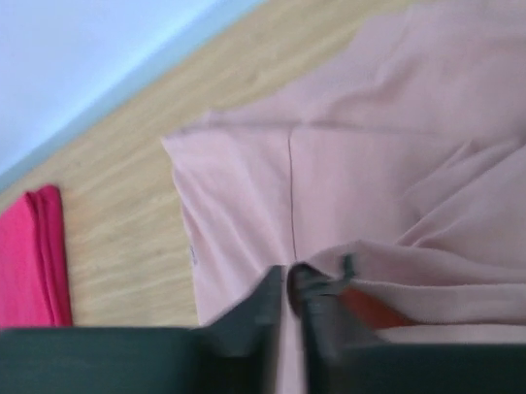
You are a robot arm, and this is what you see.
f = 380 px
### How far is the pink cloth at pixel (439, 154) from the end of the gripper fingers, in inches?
3.9 inches

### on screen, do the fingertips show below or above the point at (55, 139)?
below

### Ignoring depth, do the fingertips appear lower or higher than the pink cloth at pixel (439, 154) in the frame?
lower

